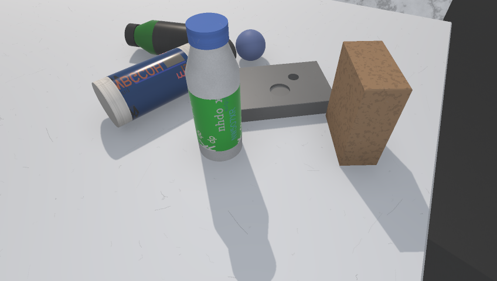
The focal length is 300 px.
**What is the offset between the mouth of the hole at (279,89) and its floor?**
Approximately 3 mm.

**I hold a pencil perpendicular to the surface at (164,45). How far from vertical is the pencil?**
Approximately 82°.

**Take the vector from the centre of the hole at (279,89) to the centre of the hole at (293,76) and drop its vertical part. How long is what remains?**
Approximately 30 mm.

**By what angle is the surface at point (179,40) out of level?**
Approximately 57°.

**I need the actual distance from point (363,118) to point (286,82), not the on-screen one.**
Approximately 126 mm.

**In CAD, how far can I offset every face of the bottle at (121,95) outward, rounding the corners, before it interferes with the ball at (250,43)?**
Approximately 13 mm.

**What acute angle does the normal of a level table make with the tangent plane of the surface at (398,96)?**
Approximately 0°.

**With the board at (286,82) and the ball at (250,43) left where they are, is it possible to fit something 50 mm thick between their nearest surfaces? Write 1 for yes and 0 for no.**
0

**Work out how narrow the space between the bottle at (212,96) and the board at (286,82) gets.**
Approximately 11 mm.

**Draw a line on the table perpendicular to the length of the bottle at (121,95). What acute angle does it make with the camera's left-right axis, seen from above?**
Approximately 49°.

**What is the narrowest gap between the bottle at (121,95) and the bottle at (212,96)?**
Approximately 55 mm.

